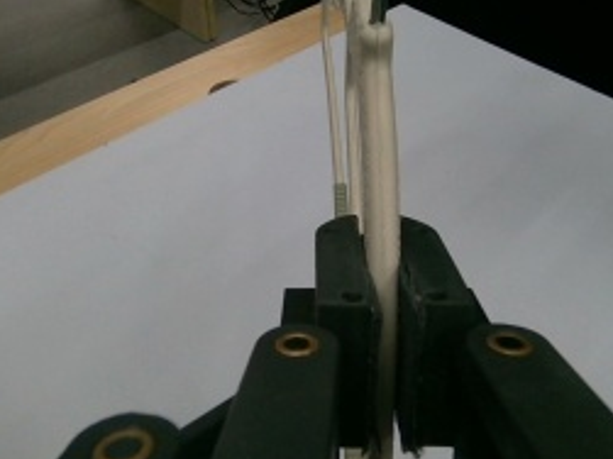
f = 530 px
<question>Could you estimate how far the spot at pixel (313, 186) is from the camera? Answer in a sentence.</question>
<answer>The spot at pixel (313, 186) sits about 42 centimetres away.</answer>
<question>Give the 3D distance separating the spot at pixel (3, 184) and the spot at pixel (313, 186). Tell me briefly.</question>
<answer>26 centimetres or so.</answer>
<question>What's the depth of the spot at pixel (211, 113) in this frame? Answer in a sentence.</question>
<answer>The spot at pixel (211, 113) sits about 48 centimetres away.</answer>
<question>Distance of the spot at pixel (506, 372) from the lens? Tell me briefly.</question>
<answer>About 7 centimetres.</answer>
